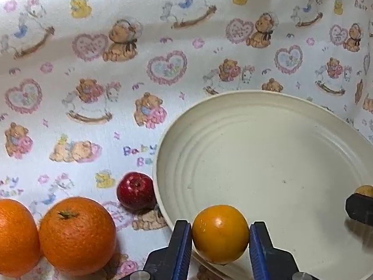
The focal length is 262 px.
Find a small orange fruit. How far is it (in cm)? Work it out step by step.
Pixel: (220, 233)
Opposite edges: (212, 205), (230, 263)
Size in the image = sqrt((230 - 212)^2 + (263 - 205)^2) = 61 px
Real size ≈ 2.8 cm
Distance from the camera = focal length * real size / size in the image = 262 * 2.8 / 61 = 12.0 cm
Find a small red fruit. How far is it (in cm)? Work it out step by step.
Pixel: (134, 191)
Opposite edges: (131, 171), (139, 213)
Size in the image = sqrt((139 - 131)^2 + (213 - 171)^2) = 43 px
Real size ≈ 2.9 cm
Distance from the camera = focal length * real size / size in the image = 262 * 2.9 / 43 = 17.7 cm
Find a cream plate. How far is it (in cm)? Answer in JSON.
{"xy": [274, 149], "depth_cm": 22.8}
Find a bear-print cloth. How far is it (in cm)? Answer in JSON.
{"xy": [83, 56], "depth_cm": 17.8}
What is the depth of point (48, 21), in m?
0.143
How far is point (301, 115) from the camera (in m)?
0.251
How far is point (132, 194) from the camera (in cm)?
16.9
